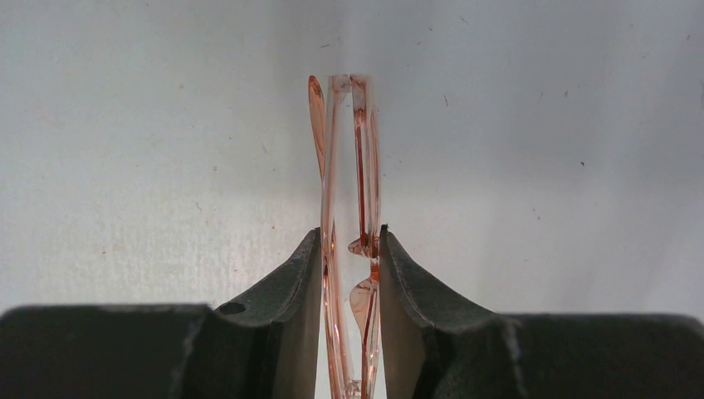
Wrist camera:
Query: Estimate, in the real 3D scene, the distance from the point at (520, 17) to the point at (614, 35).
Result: The distance is about 6.3 centimetres.
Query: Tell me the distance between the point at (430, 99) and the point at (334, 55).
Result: Somewhere around 5.6 centimetres.
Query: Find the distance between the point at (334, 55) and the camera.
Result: That's 17.7 centimetres.
